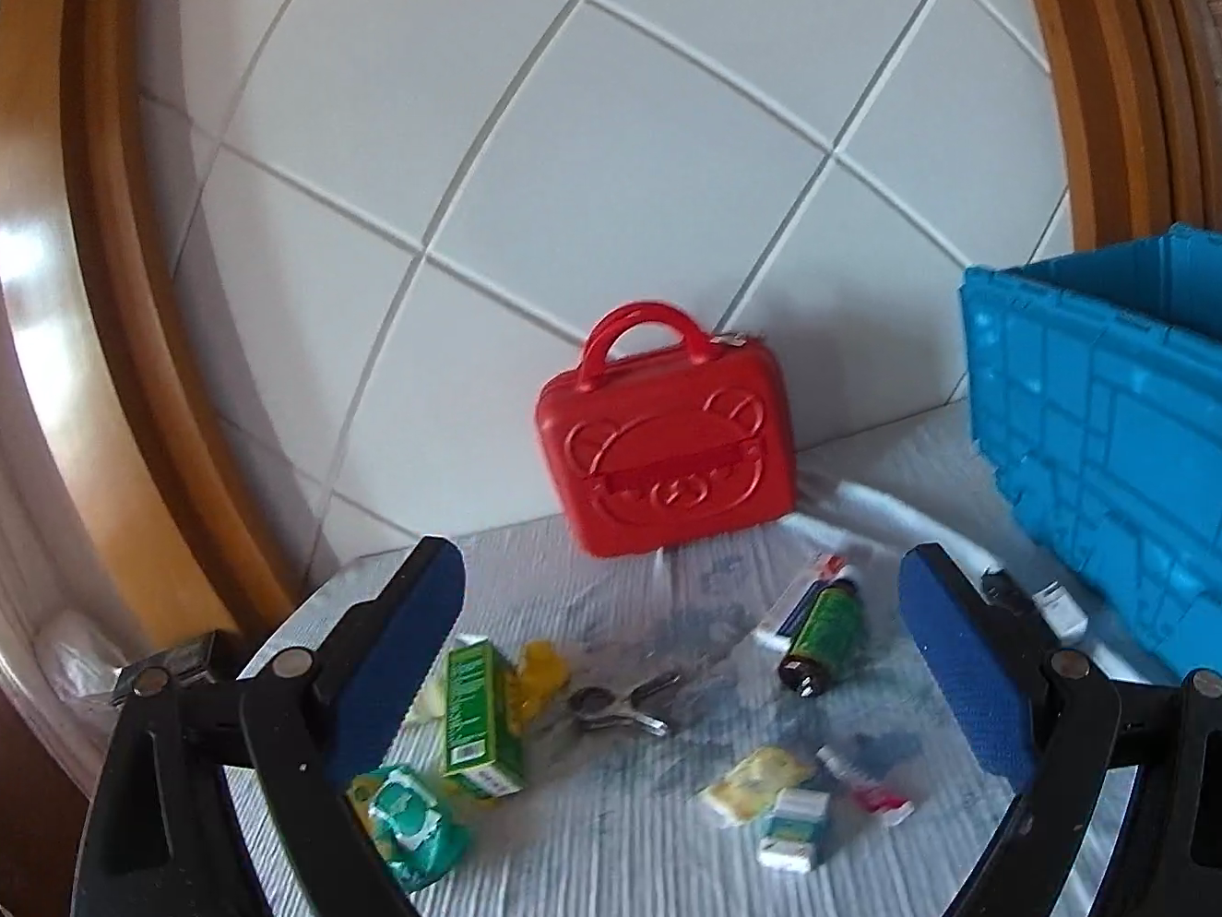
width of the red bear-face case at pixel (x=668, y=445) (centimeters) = 29
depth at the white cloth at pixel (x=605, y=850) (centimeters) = 33
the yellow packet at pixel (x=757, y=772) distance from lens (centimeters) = 36
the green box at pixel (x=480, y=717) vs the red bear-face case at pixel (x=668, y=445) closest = green box
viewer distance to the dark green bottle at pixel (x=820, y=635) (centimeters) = 45
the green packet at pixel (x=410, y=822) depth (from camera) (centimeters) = 33
